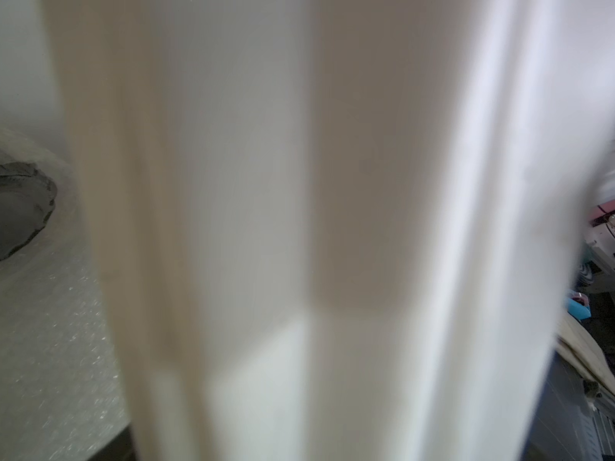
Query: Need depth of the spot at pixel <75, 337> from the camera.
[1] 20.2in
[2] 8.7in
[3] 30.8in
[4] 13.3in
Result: [2] 8.7in
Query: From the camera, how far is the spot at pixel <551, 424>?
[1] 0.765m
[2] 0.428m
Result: [2] 0.428m
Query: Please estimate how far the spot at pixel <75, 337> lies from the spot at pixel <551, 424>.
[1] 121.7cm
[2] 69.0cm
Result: [2] 69.0cm
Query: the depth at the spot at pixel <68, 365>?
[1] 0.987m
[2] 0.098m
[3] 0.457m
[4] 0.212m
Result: [4] 0.212m
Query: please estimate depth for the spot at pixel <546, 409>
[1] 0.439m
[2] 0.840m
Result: [1] 0.439m
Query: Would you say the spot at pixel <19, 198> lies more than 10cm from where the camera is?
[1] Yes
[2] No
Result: [1] Yes
